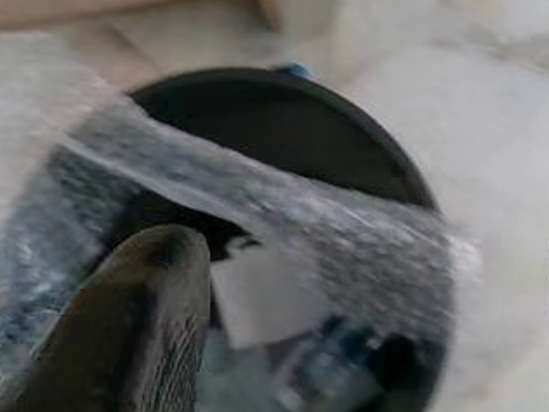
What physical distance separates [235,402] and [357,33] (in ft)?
1.330

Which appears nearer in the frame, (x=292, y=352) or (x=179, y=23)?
(x=292, y=352)

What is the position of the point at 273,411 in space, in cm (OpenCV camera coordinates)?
(-0.1, 18.9, 64.8)

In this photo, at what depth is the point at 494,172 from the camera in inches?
27.17

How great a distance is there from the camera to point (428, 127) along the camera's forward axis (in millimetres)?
717

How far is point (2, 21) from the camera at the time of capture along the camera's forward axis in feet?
2.498

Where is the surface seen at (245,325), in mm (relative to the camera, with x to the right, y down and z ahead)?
(-27, 114, 665)

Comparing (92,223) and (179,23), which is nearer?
(92,223)

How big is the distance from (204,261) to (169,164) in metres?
0.301

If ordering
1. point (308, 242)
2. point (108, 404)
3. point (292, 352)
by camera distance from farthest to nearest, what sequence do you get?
1. point (292, 352)
2. point (308, 242)
3. point (108, 404)

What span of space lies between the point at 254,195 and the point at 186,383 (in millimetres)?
292

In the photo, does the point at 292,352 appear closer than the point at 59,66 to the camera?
No

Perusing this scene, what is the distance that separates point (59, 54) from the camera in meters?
0.441

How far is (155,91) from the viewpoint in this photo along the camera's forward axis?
1.547ft

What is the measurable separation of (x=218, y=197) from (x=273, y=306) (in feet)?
0.982

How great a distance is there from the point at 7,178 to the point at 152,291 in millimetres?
375

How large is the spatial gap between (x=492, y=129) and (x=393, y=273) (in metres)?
0.367

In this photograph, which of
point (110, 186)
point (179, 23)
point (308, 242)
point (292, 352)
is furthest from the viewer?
point (179, 23)

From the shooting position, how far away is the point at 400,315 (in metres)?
0.395

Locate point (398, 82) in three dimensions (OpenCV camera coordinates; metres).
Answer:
(0.130, -0.128, 0.739)

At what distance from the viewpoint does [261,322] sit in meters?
0.665

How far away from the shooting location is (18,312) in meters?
0.434

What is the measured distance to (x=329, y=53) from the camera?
768 millimetres
